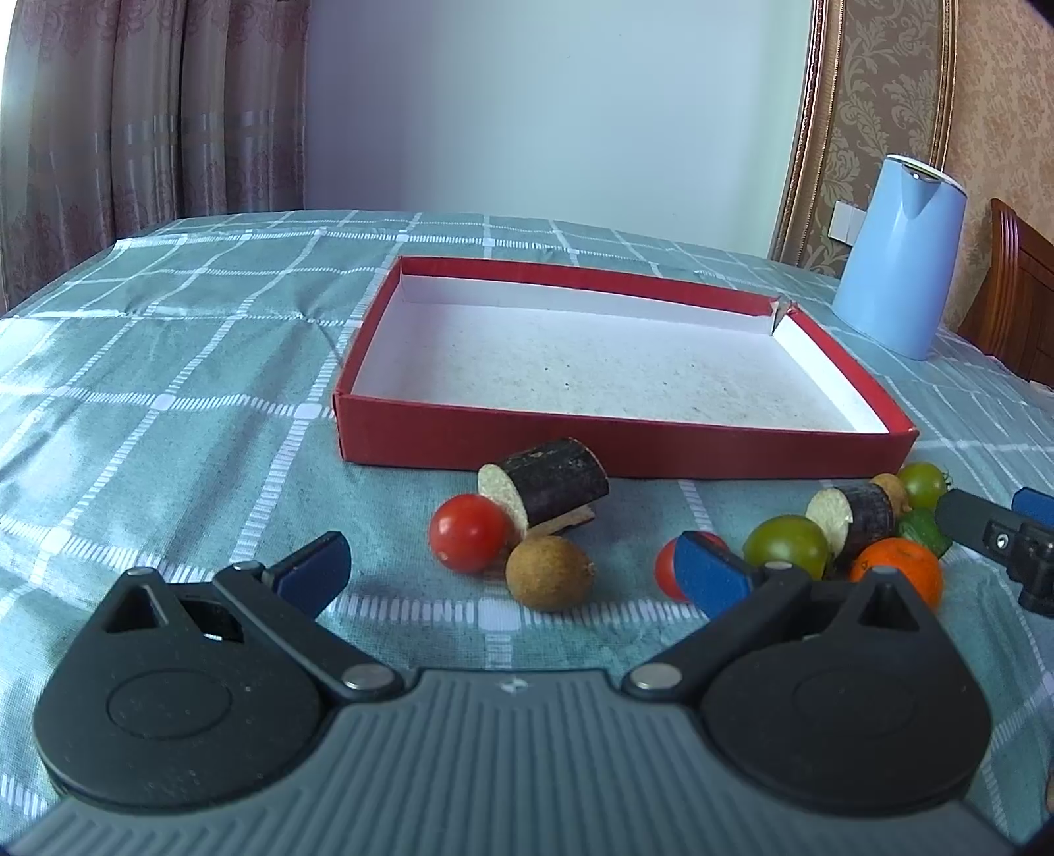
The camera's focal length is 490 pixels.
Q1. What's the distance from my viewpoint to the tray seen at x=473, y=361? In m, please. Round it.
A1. 0.28 metres

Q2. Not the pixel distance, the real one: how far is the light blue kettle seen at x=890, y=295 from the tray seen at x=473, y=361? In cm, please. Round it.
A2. 50 centimetres

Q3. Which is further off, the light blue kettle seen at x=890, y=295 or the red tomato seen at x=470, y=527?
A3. the light blue kettle

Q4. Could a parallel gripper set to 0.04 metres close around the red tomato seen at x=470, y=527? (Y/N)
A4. Y

